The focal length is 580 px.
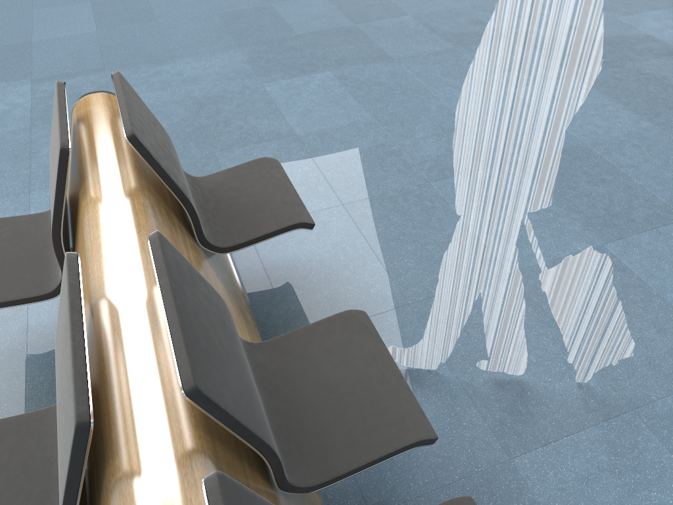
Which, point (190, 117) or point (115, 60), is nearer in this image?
point (190, 117)

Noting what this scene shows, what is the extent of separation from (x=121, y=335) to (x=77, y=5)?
4.95 metres

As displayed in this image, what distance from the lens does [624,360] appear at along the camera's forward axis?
7.11 feet

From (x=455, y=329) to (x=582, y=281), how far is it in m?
0.44

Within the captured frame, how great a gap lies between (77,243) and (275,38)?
3206 mm

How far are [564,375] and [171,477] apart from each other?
1.57m

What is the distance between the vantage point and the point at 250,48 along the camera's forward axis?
14.4 ft

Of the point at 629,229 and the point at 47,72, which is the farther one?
the point at 47,72

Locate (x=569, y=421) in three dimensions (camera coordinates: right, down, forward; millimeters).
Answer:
(792, 576, 1982)

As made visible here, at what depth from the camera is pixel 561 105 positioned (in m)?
1.42

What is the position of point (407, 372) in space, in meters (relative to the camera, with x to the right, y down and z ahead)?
(0.26, 0.44, 2.15)

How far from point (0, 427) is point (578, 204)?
258cm

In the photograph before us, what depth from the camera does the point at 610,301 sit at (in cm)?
182

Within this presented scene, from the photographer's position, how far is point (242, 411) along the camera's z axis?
1.21 meters

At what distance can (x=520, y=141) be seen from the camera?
1495mm

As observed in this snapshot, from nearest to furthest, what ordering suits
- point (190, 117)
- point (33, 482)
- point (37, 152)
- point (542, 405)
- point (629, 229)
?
1. point (33, 482)
2. point (542, 405)
3. point (629, 229)
4. point (37, 152)
5. point (190, 117)

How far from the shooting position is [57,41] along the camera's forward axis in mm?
4590

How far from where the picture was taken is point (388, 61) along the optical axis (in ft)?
13.7

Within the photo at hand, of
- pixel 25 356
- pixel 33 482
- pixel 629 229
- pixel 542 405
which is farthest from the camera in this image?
pixel 629 229

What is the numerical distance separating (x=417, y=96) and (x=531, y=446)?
8.15ft

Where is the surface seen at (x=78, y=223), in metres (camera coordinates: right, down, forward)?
(-0.80, -0.09, 1.80)

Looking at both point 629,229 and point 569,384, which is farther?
point 629,229

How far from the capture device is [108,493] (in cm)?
107
